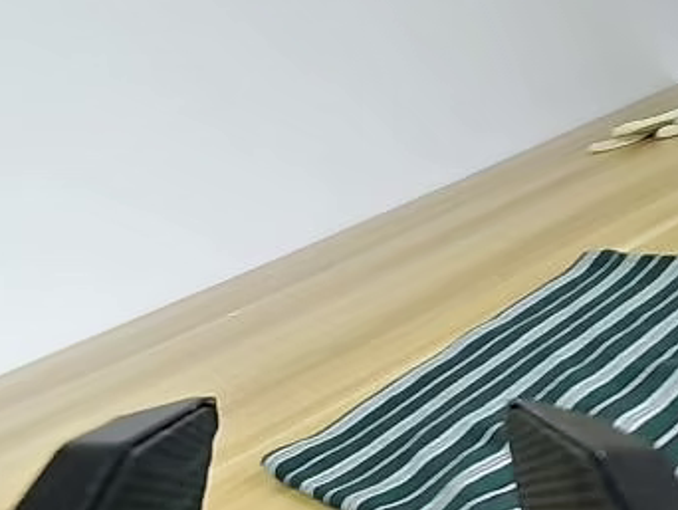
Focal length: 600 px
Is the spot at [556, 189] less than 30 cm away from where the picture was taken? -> nope
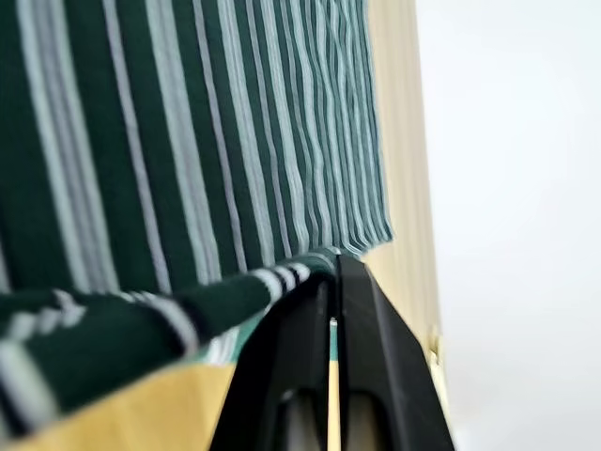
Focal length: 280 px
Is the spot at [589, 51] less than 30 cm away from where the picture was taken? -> nope
